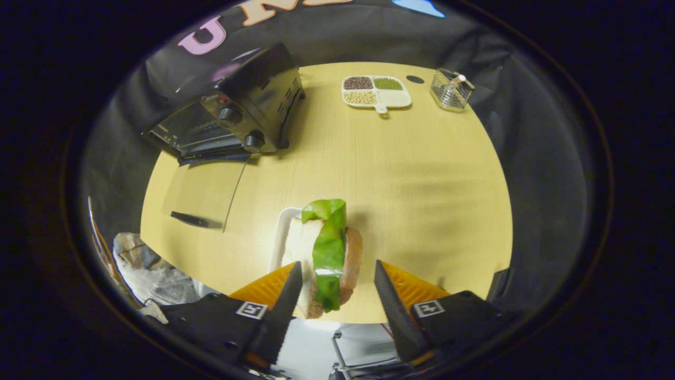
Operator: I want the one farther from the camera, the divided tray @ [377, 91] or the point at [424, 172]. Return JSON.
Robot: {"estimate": "divided tray @ [377, 91]"}
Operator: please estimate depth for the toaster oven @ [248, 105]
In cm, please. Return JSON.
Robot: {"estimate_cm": 19.0}
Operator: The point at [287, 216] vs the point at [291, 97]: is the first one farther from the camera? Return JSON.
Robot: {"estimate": false}
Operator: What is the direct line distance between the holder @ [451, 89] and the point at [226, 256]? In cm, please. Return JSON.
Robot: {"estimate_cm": 64.8}
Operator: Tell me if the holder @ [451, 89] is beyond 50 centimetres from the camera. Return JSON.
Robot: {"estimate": false}
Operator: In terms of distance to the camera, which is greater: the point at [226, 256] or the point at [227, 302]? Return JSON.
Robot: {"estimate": "point at [226, 256]"}
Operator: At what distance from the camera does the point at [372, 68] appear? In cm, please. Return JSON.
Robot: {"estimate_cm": 39.5}
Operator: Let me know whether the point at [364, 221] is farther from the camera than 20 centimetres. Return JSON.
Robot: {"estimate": true}
